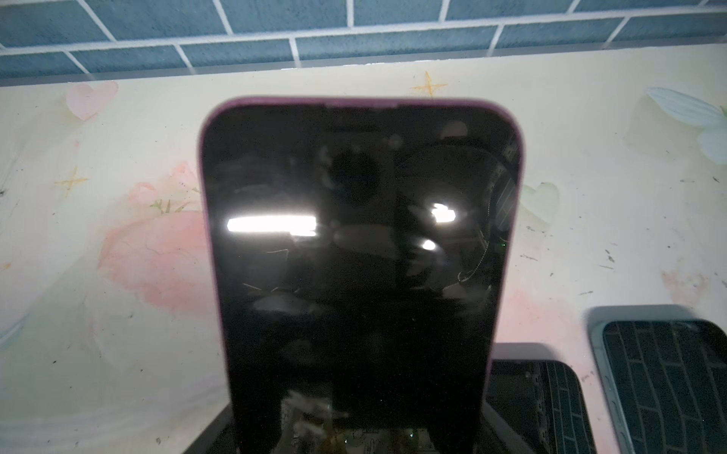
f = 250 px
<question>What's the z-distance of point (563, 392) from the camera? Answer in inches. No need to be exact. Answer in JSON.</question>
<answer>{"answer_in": 6}</answer>
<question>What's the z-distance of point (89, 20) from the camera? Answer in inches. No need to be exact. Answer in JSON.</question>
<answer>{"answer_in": 10}</answer>
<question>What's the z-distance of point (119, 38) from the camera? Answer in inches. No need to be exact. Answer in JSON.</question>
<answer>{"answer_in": 10}</answer>
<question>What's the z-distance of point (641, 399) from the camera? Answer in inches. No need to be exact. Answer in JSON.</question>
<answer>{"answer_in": 6}</answer>
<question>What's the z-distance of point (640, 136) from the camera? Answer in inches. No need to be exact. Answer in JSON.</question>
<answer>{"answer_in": 8}</answer>
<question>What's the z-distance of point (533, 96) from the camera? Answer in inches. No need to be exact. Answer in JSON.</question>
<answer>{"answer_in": 9}</answer>
